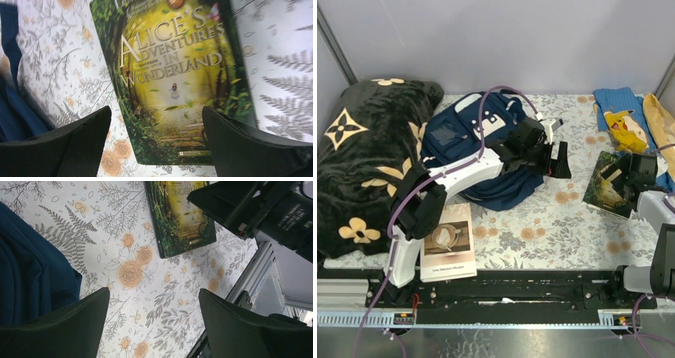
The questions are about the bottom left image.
1. The green book at column 180, row 217 — depth? Roughly is fine.
296 mm
2. Is the distance from the camera to the point at column 17, row 243 greater than the distance to the point at column 236, row 284? True or false?
false
3. For this image, is the camera closer to the point at column 246, row 230 or not, when compared with the point at column 116, row 221? True or false?
true
4. For this image, determine the depth of the point at column 202, row 197. Roughly is fine.
219 mm
5. Quick one: depth of the point at column 166, row 298? Roughly is fine.
312 mm
